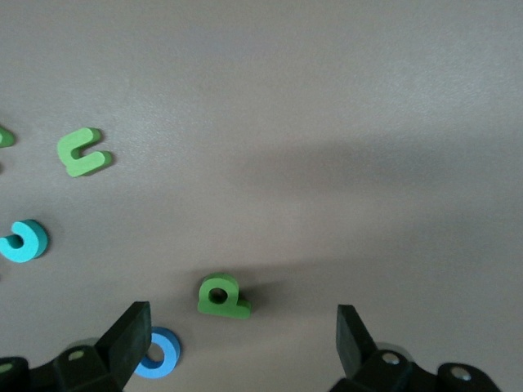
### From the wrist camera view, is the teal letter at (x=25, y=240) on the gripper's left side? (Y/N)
Y

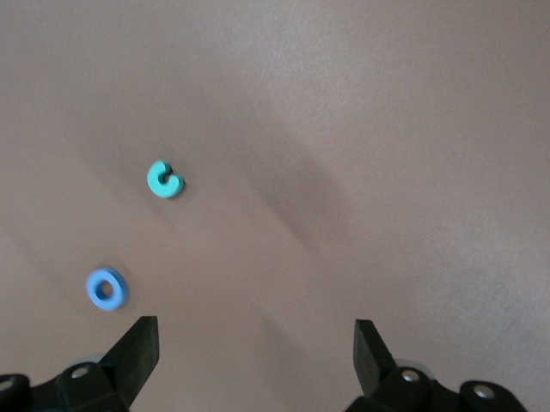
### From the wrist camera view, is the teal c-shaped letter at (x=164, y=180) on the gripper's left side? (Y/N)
Y

